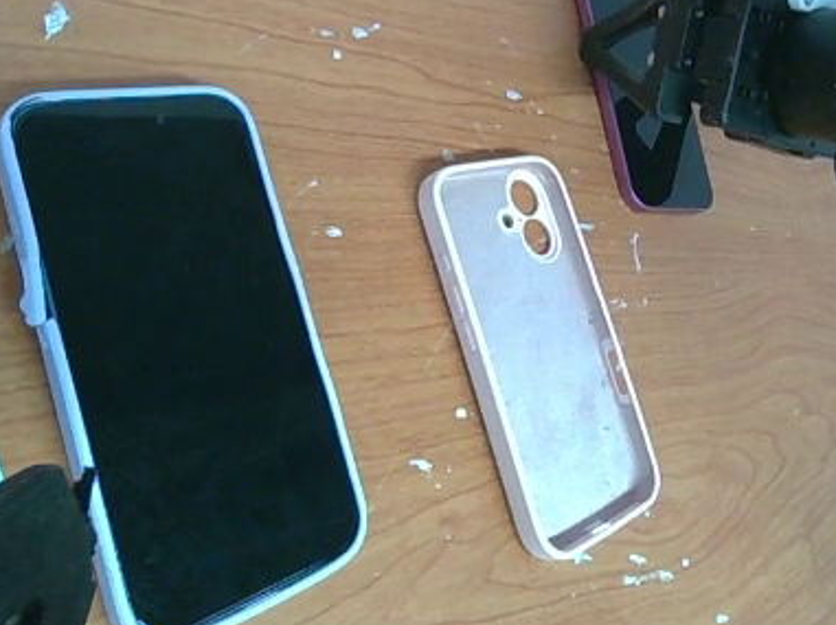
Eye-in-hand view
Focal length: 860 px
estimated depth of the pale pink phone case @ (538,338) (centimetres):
34.3
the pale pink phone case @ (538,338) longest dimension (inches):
6.0
